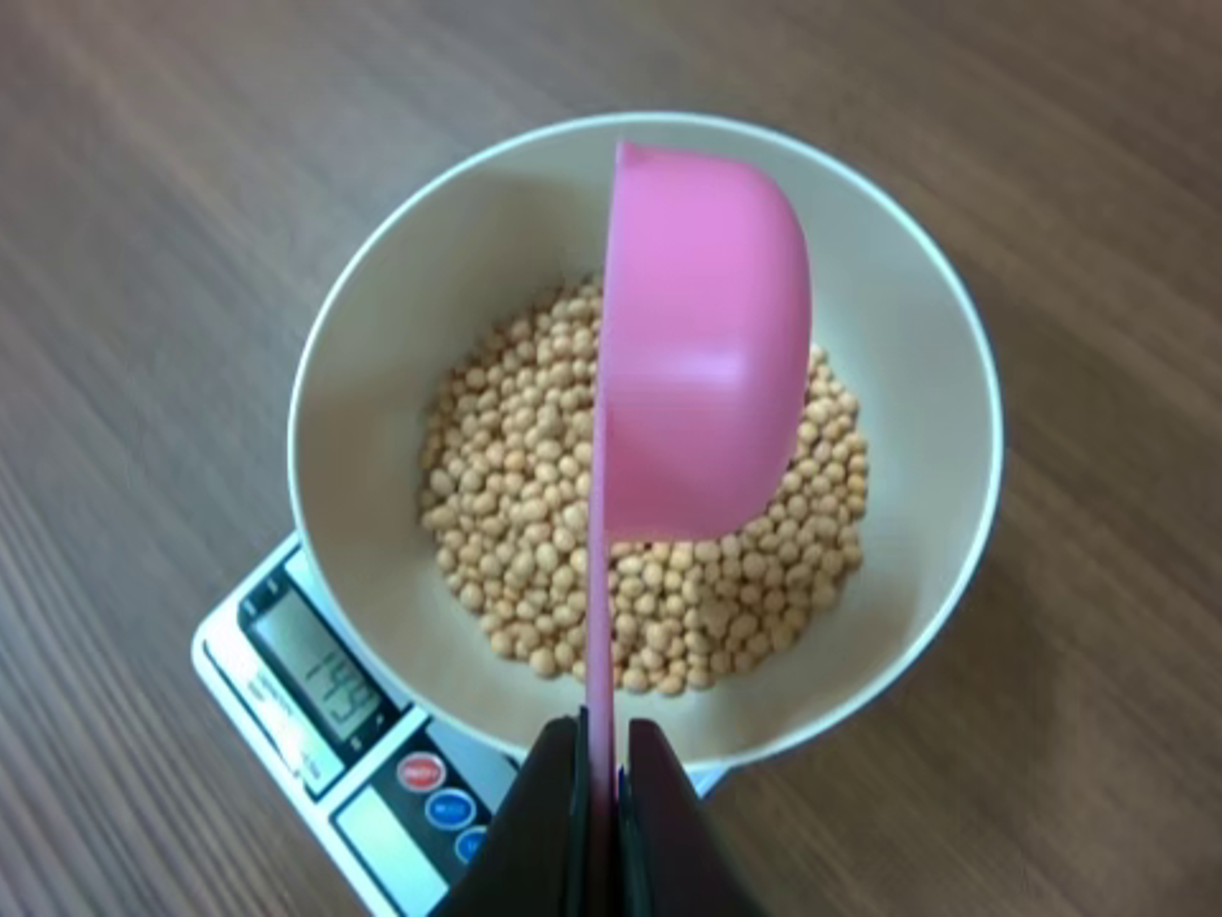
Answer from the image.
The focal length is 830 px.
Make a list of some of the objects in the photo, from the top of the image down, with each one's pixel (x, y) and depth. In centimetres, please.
white bowl: [472, 248]; 23.8 cm
white digital kitchen scale: [400, 798]; 24.9 cm

